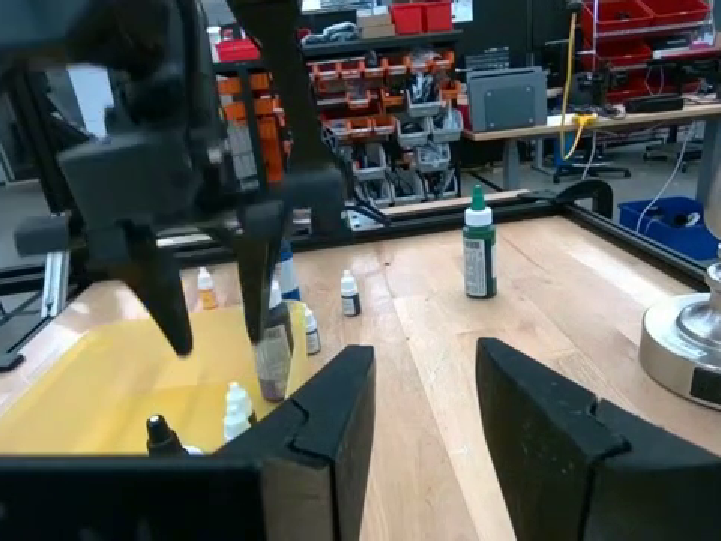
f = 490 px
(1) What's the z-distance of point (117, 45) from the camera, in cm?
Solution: ~21.5 cm
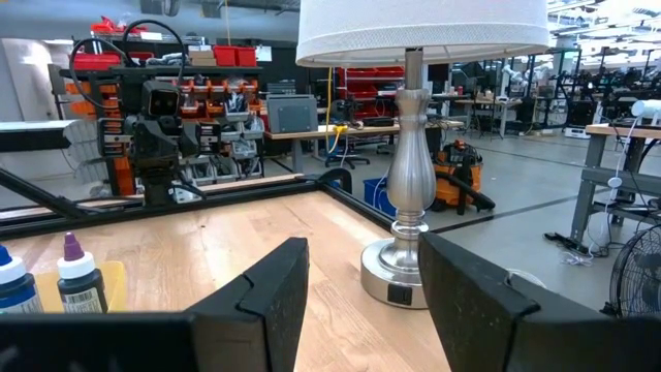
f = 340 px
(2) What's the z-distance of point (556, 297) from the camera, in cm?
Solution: ~6.4 cm
